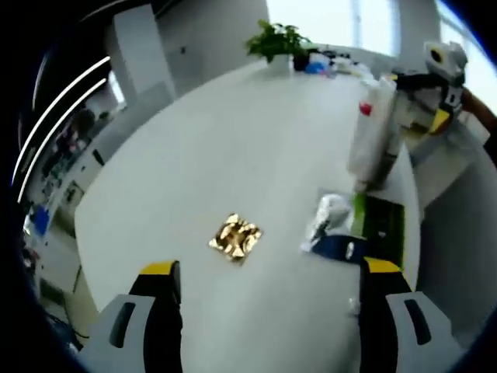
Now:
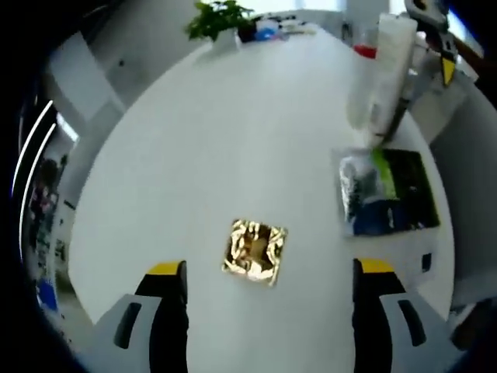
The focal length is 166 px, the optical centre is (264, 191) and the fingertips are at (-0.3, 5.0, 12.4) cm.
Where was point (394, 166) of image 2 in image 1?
[369, 212]
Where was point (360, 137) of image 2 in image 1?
[350, 181]
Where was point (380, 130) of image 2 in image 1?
[363, 178]
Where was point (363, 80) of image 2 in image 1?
[359, 133]
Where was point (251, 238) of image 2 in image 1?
[237, 229]
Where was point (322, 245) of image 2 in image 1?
[284, 251]
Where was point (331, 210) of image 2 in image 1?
[302, 230]
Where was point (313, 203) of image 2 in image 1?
[290, 220]
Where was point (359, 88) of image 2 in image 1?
[357, 139]
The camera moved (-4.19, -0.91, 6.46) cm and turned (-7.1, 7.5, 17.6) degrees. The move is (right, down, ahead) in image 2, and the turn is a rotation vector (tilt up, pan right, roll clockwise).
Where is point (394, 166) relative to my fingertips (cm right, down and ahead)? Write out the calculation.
Match in image 1: (369, 212)
Lens distortion: too large to triangulate
Depth by eye ≈ 16.9 cm
Right of the camera ≈ 17.2 cm
Down from the camera ≈ -3.3 cm
Offset = (right, down, depth) − fingertips = (17.2, -3.3, 16.9) − (-0.3, 5.0, 12.4) = (17.5, -8.3, 4.5) cm
Between the fingers? no
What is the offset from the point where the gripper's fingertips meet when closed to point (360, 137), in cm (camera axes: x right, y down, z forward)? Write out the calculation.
Match in image 1: (350, 181)
Lens distortion: too large to triangulate
Depth by eye ≈ 20.3 cm
Right of the camera ≈ 14.0 cm
Down from the camera ≈ -7.8 cm
Offset = (right, down, depth) − fingertips = (14.0, -7.8, 20.3) − (-0.3, 5.0, 12.4) = (14.3, -12.8, 7.9) cm
Between the fingers? no
